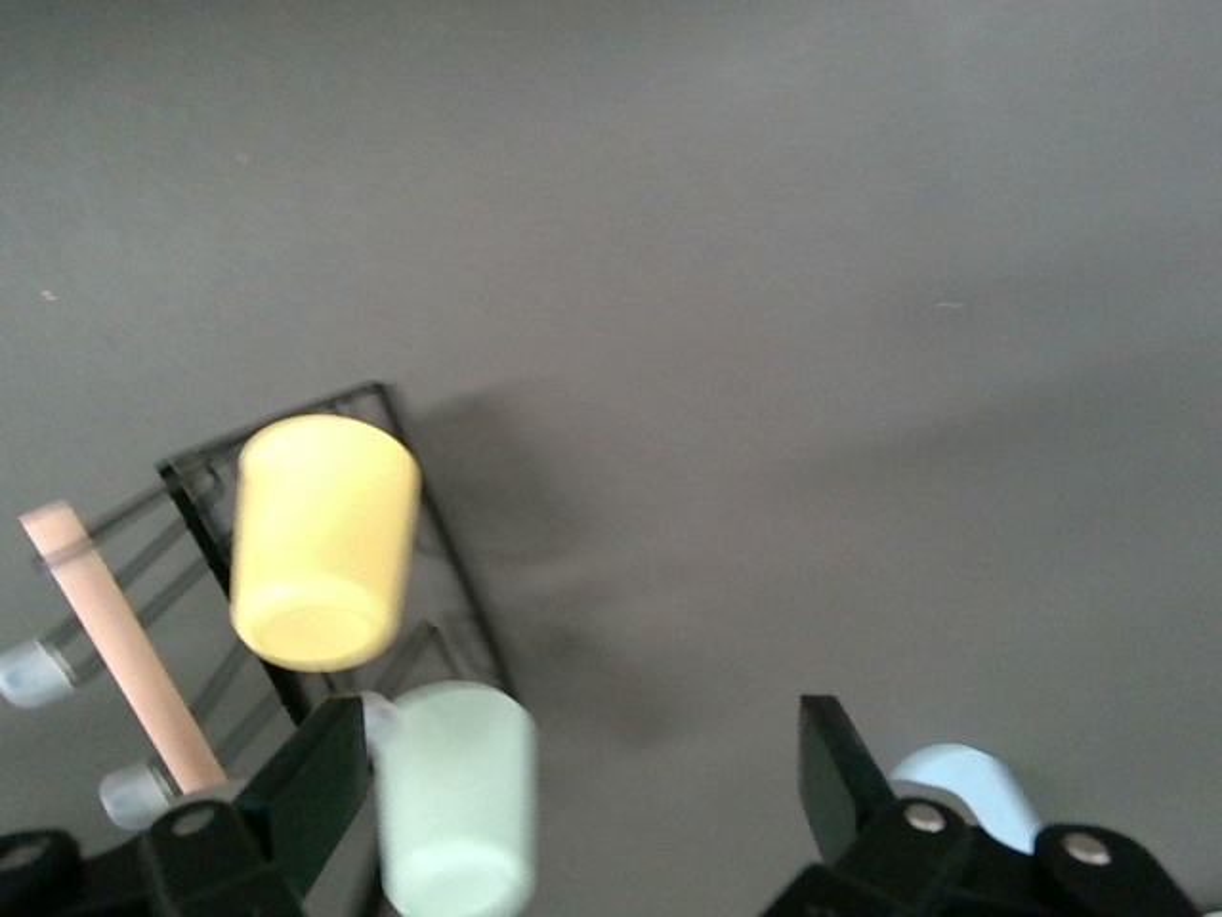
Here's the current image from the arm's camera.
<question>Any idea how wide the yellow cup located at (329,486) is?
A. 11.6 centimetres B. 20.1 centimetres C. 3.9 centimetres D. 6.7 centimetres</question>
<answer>D. 6.7 centimetres</answer>
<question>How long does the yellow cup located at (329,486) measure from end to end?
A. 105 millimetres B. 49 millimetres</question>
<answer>A. 105 millimetres</answer>
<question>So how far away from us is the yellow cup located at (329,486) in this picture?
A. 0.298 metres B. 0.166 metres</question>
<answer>A. 0.298 metres</answer>
